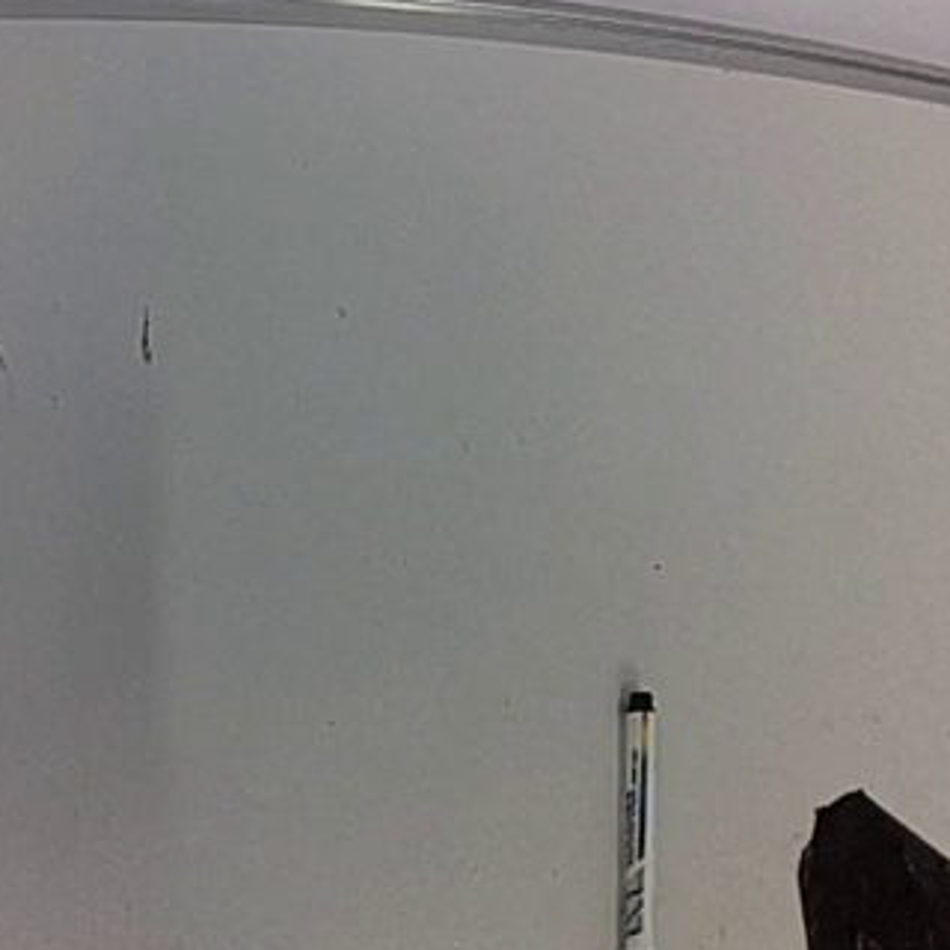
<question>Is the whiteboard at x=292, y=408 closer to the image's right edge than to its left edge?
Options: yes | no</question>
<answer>no</answer>
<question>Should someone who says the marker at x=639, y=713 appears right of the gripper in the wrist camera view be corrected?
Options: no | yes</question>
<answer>no</answer>
